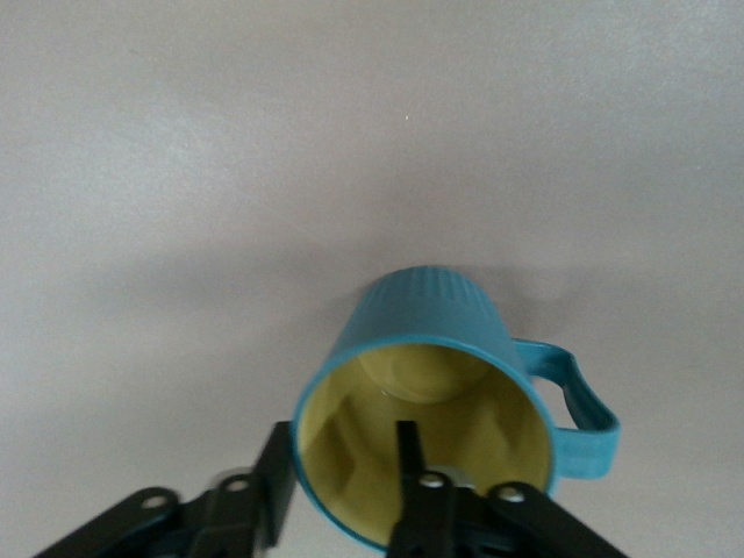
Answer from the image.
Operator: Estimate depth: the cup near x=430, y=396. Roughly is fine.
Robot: about 8 in
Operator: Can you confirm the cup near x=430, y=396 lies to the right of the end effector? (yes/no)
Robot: yes
